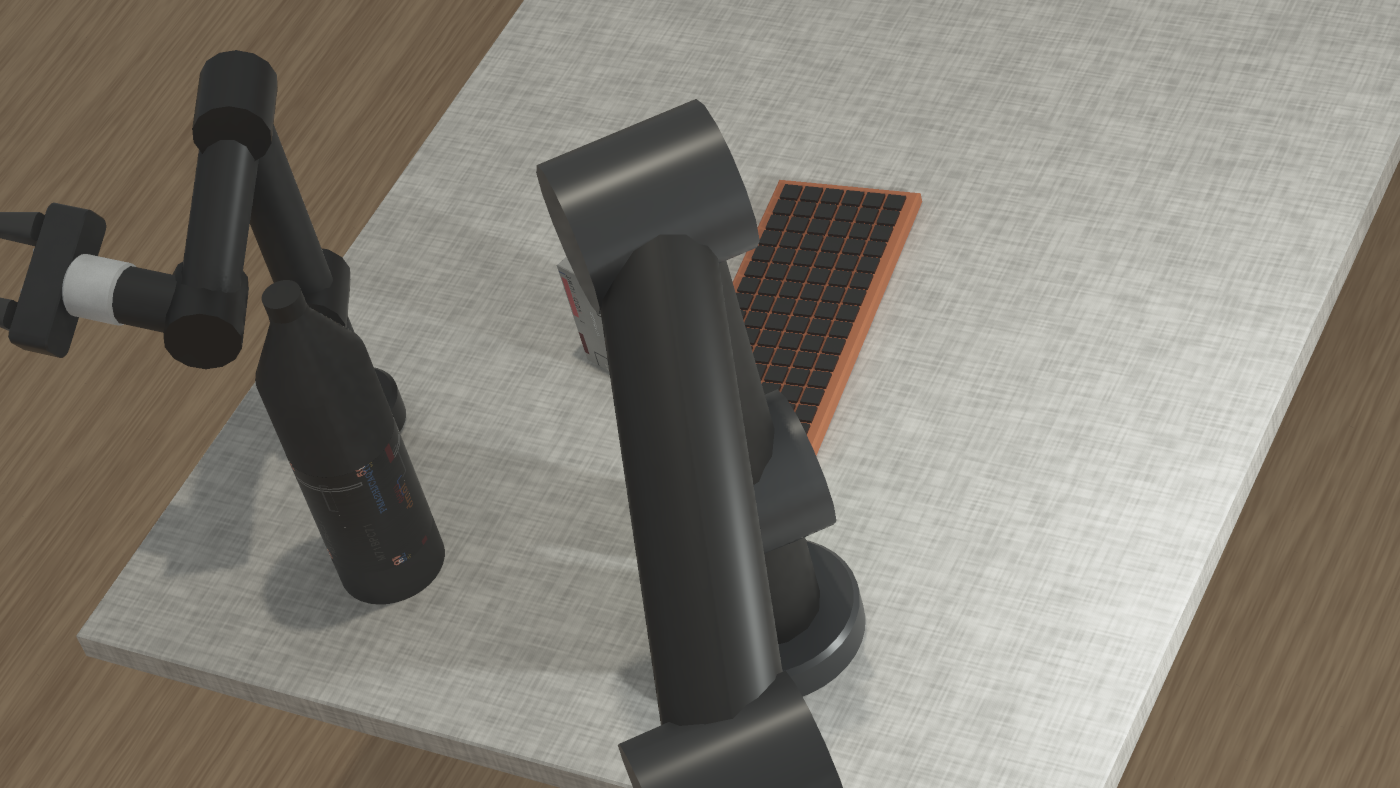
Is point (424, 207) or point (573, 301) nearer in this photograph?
point (573, 301)

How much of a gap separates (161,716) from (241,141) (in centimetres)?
136.5

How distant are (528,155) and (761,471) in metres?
0.70

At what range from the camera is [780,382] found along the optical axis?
266.0cm

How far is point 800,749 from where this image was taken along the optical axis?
204.4 cm

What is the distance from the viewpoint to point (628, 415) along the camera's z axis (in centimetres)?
212.9

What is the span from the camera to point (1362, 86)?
109.58 inches

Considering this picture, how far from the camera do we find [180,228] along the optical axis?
13.986ft

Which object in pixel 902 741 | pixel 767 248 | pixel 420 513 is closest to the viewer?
pixel 902 741

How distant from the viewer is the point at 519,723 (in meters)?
2.49

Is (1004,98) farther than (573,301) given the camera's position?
Yes

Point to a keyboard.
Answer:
(819, 288)

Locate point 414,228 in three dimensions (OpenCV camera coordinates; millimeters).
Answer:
(-255, -148, 2904)

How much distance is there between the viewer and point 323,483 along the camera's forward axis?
249.9cm

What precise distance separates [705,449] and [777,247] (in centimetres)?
68.7

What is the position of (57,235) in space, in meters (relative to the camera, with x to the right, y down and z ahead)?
(-0.502, -0.124, 2.537)

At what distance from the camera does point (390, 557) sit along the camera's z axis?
2564 mm

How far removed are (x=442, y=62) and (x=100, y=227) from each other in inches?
73.28
